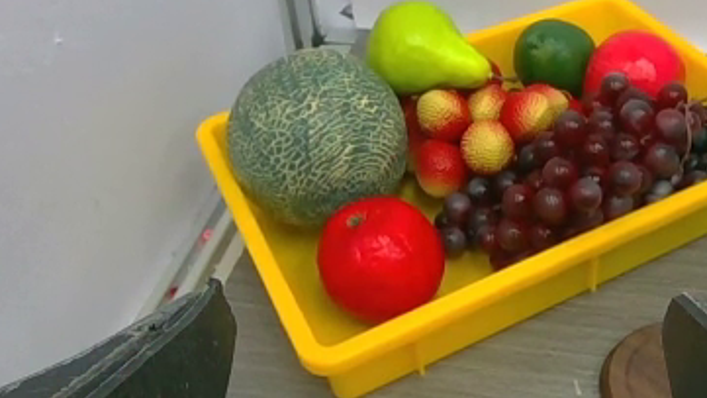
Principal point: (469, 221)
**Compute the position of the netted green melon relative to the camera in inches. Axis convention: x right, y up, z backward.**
[-3.6, 2.2, -18.4]

